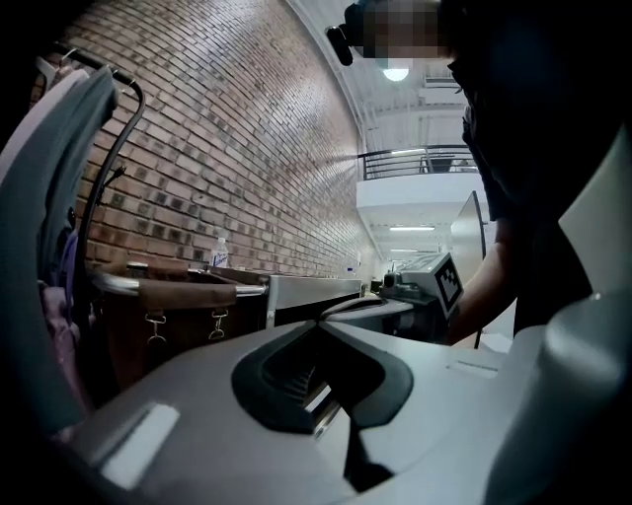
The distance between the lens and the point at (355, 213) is 2.86m.
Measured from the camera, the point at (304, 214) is 1.28m away.
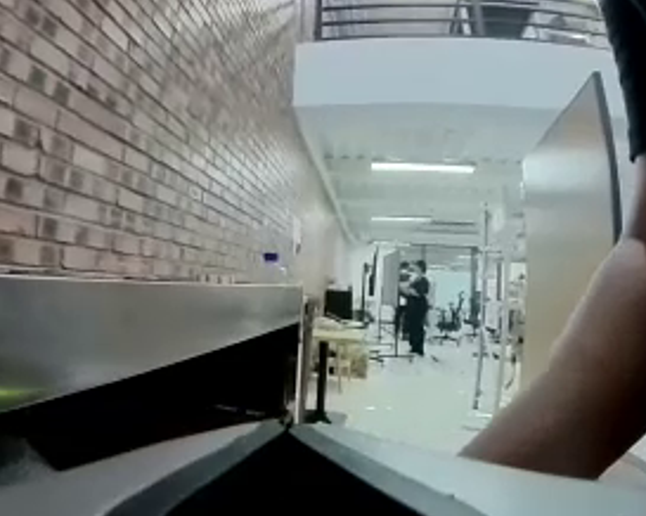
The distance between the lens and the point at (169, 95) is 1.07m.
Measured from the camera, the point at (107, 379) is 0.22m away.
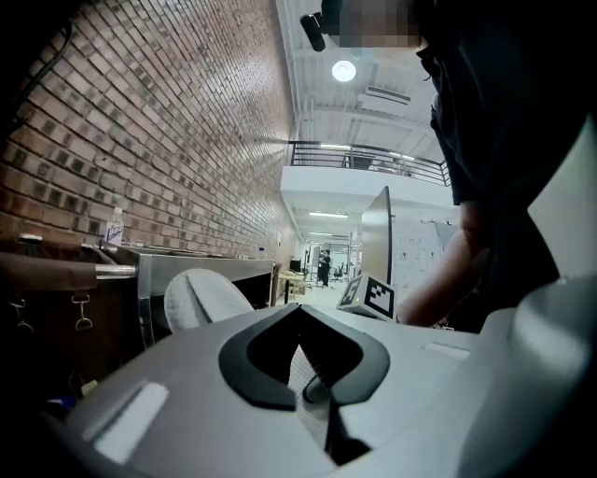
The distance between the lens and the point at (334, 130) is 3.92m.
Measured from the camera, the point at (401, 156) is 2.91m away.
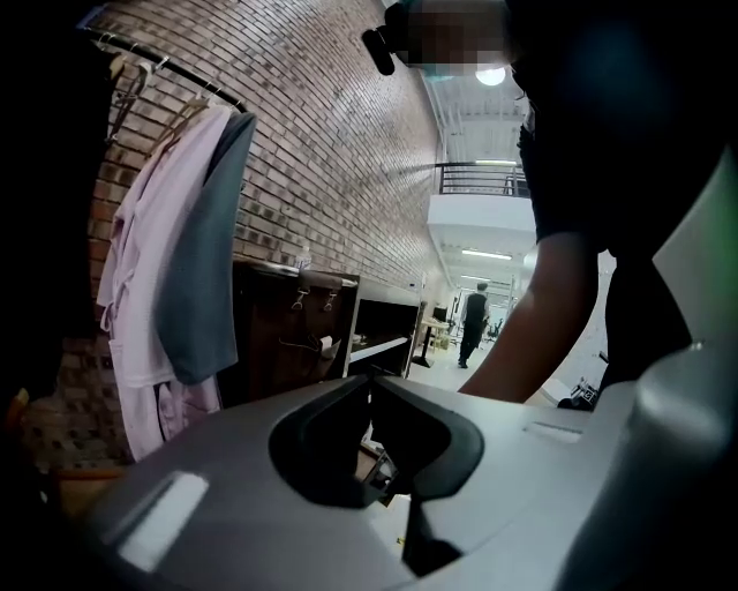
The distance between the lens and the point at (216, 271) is 0.23m.
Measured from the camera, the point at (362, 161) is 1.17m away.
